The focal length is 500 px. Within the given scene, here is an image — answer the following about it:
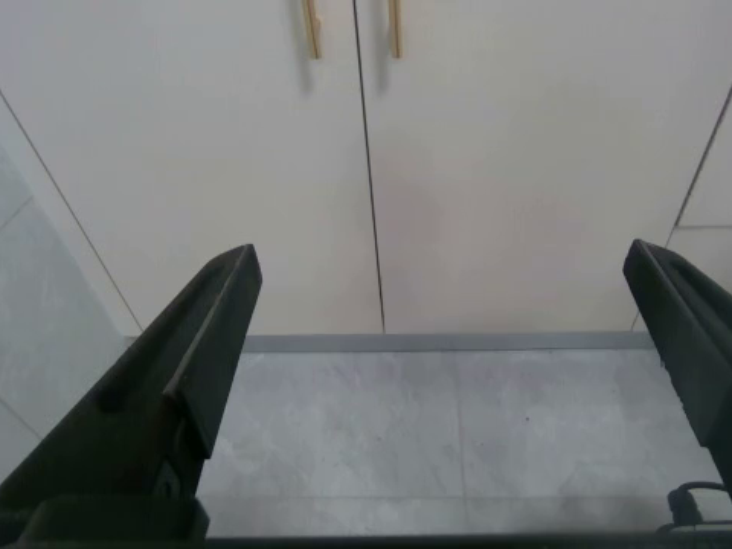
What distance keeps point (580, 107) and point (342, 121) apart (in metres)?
0.28

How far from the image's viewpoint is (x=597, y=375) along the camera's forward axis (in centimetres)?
87.5

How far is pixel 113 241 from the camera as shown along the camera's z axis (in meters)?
0.72

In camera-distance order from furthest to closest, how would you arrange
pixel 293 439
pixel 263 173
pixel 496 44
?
pixel 293 439
pixel 263 173
pixel 496 44

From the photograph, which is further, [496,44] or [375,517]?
[375,517]

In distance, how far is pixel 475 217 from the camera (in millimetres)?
671

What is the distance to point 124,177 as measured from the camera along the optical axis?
649 millimetres

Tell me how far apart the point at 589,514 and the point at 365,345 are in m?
0.47

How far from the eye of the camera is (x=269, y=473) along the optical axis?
0.82m

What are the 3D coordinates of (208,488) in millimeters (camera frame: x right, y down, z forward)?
(-251, 343, 804)

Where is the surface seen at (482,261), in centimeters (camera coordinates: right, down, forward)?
(17.5, -2.0, 73.0)

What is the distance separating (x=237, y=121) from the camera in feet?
1.94

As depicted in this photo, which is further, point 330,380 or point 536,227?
point 330,380

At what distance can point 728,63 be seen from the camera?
1.663 feet

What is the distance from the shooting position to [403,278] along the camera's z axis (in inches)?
29.92

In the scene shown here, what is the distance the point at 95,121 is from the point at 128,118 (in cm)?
3.9

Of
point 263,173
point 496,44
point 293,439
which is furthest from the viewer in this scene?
point 293,439

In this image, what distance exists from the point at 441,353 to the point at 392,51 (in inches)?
23.38

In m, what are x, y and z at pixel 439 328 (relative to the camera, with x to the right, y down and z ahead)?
(0.128, 0.093, 0.844)

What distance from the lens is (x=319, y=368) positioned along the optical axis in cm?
95.4

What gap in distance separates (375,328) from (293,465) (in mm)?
263

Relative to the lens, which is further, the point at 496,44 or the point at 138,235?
the point at 138,235

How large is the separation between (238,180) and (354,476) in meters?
0.49
